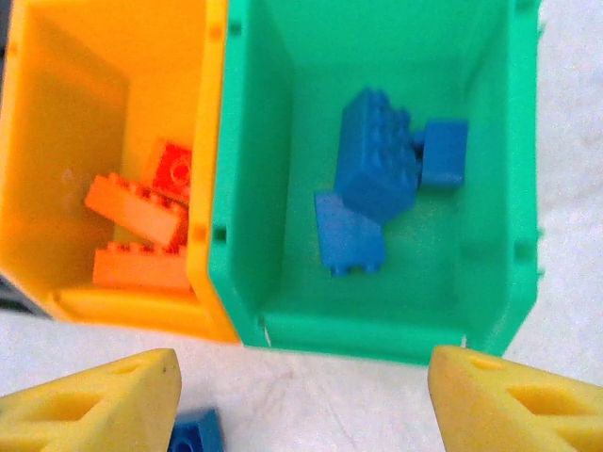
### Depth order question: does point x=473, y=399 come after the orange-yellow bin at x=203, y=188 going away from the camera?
no

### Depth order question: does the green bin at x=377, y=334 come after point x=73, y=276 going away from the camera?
no

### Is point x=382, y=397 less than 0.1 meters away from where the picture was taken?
no

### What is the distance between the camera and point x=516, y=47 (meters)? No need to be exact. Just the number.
0.13

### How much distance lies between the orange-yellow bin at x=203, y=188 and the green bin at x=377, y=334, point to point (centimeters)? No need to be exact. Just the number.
10

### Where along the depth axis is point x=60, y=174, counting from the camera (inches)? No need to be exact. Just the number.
8

